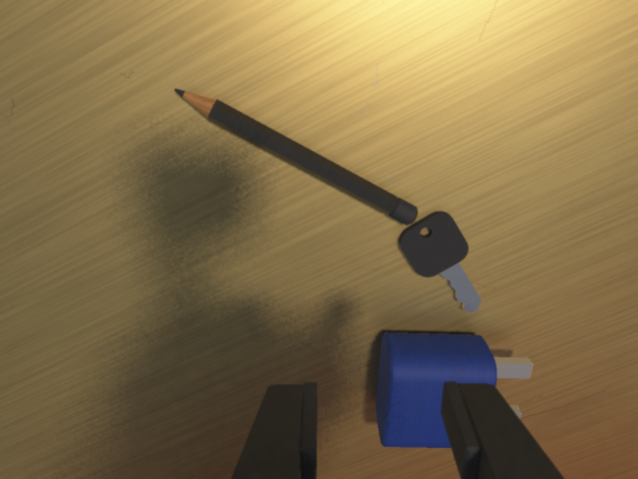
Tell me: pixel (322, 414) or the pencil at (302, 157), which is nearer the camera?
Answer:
the pencil at (302, 157)
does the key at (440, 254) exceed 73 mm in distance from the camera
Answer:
yes
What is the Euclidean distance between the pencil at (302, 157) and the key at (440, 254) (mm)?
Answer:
60 mm
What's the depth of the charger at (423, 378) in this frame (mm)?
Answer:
174 mm
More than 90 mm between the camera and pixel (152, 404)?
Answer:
yes
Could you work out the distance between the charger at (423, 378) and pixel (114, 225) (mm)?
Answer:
118 mm
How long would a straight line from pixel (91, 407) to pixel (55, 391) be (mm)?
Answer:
15 mm
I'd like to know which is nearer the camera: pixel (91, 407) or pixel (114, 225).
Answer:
pixel (114, 225)
